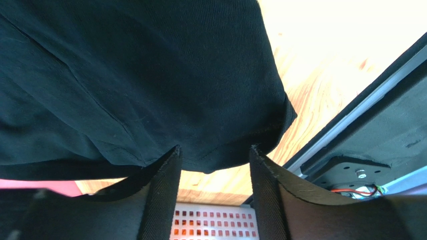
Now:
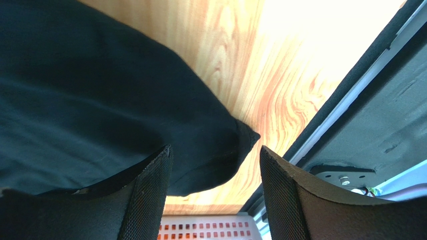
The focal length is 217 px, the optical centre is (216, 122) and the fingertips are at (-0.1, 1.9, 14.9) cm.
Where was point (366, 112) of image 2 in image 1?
[400, 103]
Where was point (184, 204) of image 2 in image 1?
[192, 190]
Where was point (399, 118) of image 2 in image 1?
out of view
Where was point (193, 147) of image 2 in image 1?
[231, 119]
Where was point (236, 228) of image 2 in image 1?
[239, 219]
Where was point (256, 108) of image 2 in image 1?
[301, 84]
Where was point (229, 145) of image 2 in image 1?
[266, 121]
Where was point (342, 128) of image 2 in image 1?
[374, 116]
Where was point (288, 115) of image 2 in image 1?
[329, 97]
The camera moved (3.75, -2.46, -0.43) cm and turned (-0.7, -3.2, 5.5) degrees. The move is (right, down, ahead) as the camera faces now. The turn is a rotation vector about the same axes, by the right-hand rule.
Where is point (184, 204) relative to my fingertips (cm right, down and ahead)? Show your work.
In image 1: (192, 190)
Lens distortion: small
With the camera's turn undone = (192, 190) rotated by (0.7, 3.2, -5.5) degrees = (211, 188)
Shift in x = 211 − 184 = 27 px
Pixels from centre = 211 − 216 = -5 px
Depth = (focal length × move right − pixels from centre × move ahead) / shift = (217 × 3.75 − (-5) × (-0.43)) / 27 = (813.75 − 2.15) / 27 = 811.6 / 27 = 30.1 cm
Right of the camera = (x − centre x) × depth / focal length = (184 − 216) × 30.1 / 217 = -4.4 cm
Down from the camera = (y − centre y) × depth / focal length = (204 − 122) × 30.1 / 217 = 11.4 cm
From the fingertips = (right, down, depth) − fingertips = (-4.4, 11.4, 30.1) − (-0.1, 1.9, 14.9) = (-4.3, 9.5, 15.2) cm
Is that point where the fingertips would close? no
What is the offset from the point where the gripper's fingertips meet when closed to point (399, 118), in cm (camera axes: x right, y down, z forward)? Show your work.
In image 1: out of view, so can't triangulate
Depth by eye ≈ 16.4 cm
Right of the camera ≈ 14.0 cm
Down from the camera ≈ -0.3 cm
From the fingertips = (right, down, depth) − fingertips = (14.0, -0.3, 16.4) − (-0.1, 1.9, 14.9) = (14.1, -2.2, 1.5) cm
Is that point where the fingertips would close? no
